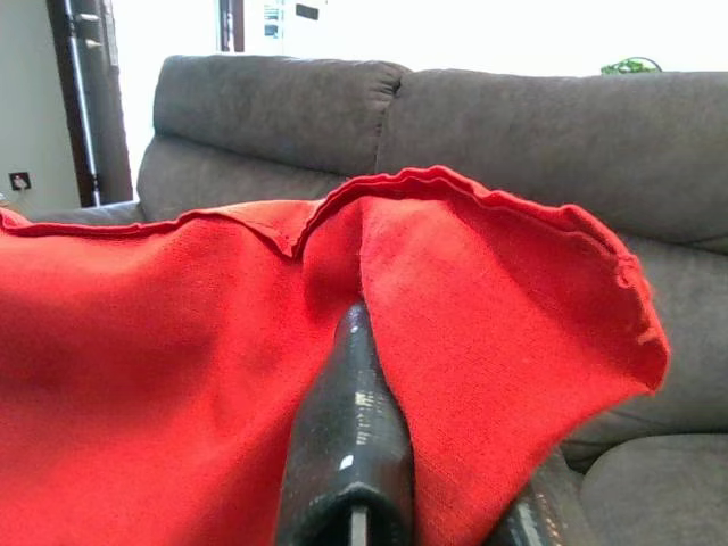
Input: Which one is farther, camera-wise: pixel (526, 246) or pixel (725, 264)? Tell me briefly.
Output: Looking at pixel (526, 246) and pixel (725, 264), the one further back is pixel (725, 264).
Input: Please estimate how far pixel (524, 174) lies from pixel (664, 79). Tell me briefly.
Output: The real-world distance between pixel (524, 174) and pixel (664, 79) is approximately 203 mm.
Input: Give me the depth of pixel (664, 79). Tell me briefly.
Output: Along the camera's viewing axis, pixel (664, 79) is 589 mm out.
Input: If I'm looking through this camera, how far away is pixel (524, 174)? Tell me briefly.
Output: Along the camera's viewing axis, pixel (524, 174) is 655 mm out.
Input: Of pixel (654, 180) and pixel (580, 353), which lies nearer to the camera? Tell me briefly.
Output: Comparing pixel (654, 180) and pixel (580, 353), the smaller distance from the camera belongs to pixel (580, 353).
